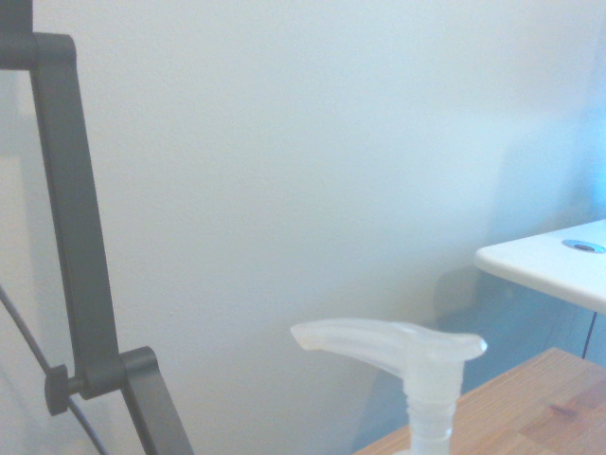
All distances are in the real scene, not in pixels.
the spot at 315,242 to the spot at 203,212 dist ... 19.3 centimeters
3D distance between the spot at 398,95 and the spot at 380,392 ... 51.8 centimeters
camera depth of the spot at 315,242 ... 81.8 centimeters
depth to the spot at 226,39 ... 64.5 centimeters
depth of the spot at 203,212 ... 68.9 centimeters
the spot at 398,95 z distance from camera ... 83.4 centimeters
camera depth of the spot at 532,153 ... 109.8 centimeters
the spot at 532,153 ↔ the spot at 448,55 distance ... 33.3 centimeters
